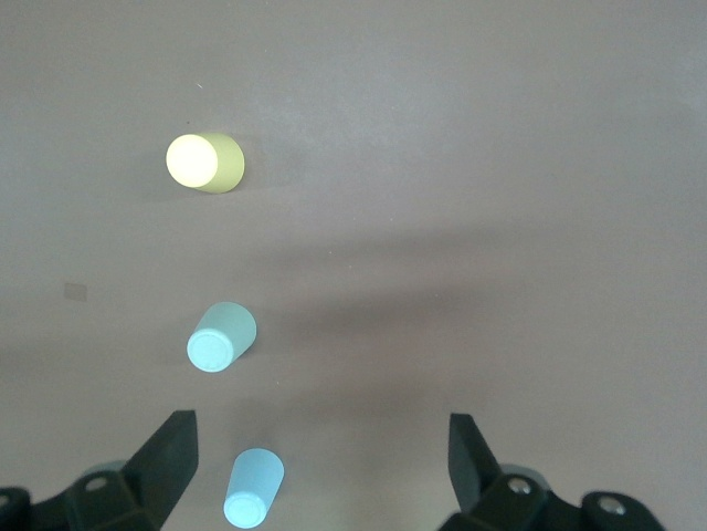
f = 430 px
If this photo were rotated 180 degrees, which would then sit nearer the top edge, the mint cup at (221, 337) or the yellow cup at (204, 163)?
the mint cup
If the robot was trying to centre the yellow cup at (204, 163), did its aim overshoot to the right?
yes
